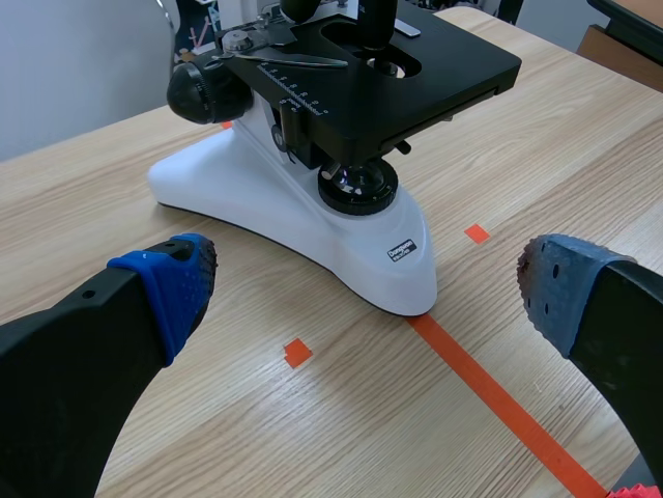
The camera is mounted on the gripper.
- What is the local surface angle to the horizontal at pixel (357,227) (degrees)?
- 31°.
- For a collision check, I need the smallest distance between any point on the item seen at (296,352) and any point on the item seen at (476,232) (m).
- 0.197m.
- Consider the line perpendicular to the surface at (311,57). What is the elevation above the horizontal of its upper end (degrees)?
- 88°.
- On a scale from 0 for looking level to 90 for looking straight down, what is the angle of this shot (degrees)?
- 51°.
